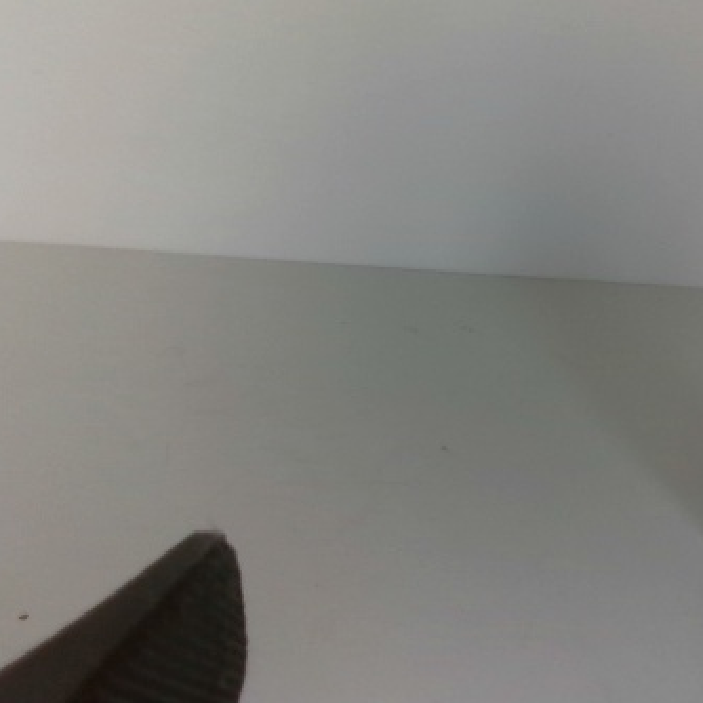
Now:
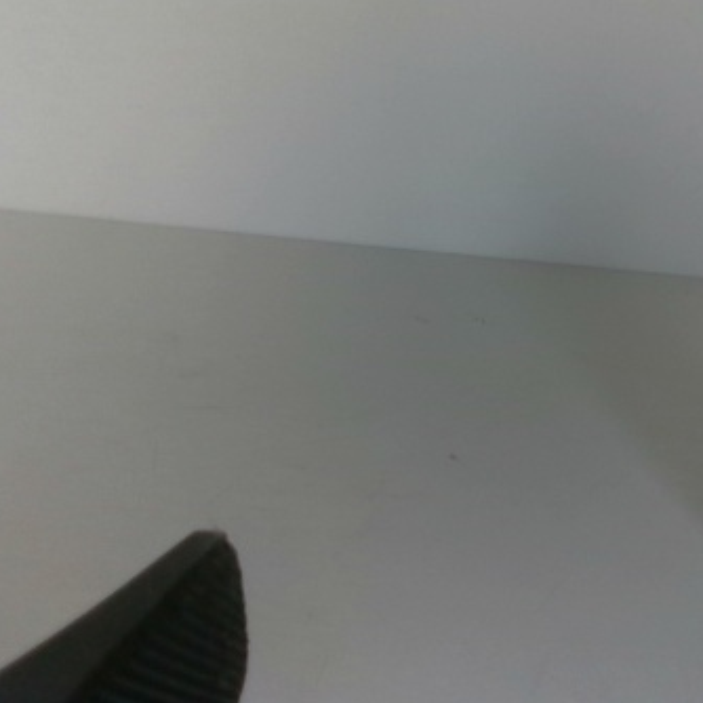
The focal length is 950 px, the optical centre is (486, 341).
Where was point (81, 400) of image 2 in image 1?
[92, 408]
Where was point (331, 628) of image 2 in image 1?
[333, 597]
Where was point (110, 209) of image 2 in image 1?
[111, 238]
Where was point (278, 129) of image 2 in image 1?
[270, 157]
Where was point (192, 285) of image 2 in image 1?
[192, 304]
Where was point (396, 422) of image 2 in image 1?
[388, 419]
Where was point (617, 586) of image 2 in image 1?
[597, 555]
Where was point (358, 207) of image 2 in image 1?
[347, 229]
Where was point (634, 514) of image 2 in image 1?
[612, 494]
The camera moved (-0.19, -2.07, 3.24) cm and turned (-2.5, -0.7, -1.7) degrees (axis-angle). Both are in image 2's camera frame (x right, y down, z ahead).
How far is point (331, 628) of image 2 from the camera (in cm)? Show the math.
Match in image 1: (333, 597)
Lens distortion: small
Corrected for the turn = (333, 597) rotated by (2.5, 0.7, 1.7) degrees = (340, 548)
Shift in y = 548 - 628 = -80 px
Pixels from centre = 548 - 341 = 207 px
Depth = (focal length * move down - pixels from centre * move ahead) / shift = (950 * (-2.07) - 207 * 3.24) / (-80) = (-1966.5 - 670.68) / (-80) = -2637.18 / (-80) = 33.0 cm
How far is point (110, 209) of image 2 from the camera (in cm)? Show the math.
Match in image 1: (111, 238)
Lens distortion: small
Corrected for the turn = (111, 238) rotated by (2.5, 0.7, 1.7) degrees = (126, 185)
Shift in y = 185 - 209 = -24 px
Pixels from centre = 185 - 341 = -156 px
Depth = (focal length * move down - pixels from centre * move ahead) / shift = (950 * (-2.07) - (-156) * 3.24) / (-24) = (-1966.5 - (-505.44)) / (-24) = -1461.06 / (-24) = 60.9 cm
